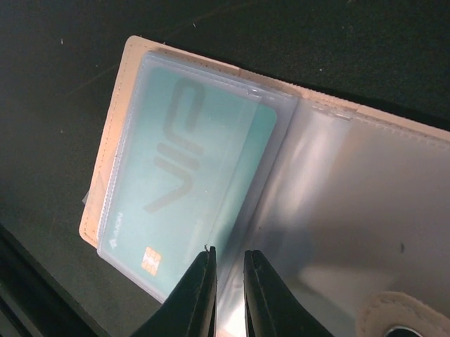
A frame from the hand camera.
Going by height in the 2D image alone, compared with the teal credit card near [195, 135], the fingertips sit lower.
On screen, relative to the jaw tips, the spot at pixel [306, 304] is lower.
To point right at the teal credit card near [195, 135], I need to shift 0.01 metres left and 0.04 metres up.
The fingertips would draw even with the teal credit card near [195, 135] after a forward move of 0.03 metres.
